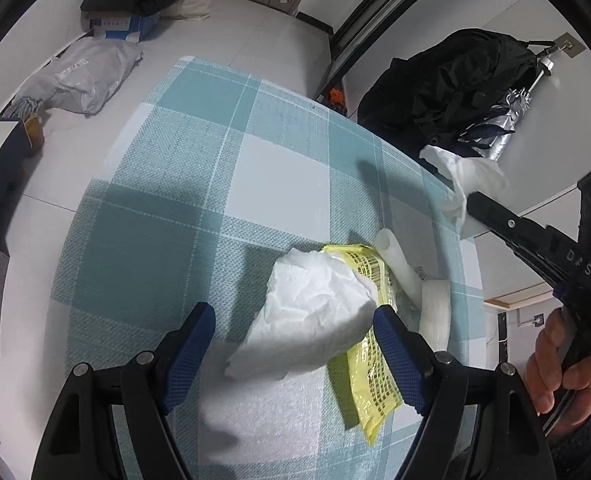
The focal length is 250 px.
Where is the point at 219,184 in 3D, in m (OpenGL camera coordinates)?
(-0.046, 0.034, -0.144)

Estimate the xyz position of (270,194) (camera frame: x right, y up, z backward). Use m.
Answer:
(-0.016, 0.030, -0.160)

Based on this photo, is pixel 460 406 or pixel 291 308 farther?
pixel 291 308

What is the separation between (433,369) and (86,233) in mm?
164

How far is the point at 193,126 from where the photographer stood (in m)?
0.15

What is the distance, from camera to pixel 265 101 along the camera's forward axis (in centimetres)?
19.0

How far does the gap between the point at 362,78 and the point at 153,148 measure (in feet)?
3.47

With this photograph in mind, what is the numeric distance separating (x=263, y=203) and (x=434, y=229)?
0.680 feet

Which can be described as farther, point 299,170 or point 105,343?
point 299,170

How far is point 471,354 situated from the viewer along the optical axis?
0.731 feet

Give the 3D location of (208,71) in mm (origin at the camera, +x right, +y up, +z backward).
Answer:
(-76, 150, -172)

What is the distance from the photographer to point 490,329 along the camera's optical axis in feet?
3.85

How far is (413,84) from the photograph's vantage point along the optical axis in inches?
14.36

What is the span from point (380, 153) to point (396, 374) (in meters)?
0.23

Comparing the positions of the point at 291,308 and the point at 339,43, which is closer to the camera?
the point at 291,308

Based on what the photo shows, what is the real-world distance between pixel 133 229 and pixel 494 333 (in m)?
1.95

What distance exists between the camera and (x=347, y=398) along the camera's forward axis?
5.34 inches

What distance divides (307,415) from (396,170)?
0.25 metres

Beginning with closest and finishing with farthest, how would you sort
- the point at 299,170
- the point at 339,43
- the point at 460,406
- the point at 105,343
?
the point at 460,406 → the point at 105,343 → the point at 299,170 → the point at 339,43

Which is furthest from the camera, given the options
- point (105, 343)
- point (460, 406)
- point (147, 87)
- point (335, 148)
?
point (147, 87)

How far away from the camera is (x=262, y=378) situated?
11.4 centimetres

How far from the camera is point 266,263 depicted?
0.14m

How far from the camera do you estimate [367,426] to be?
0.392 feet
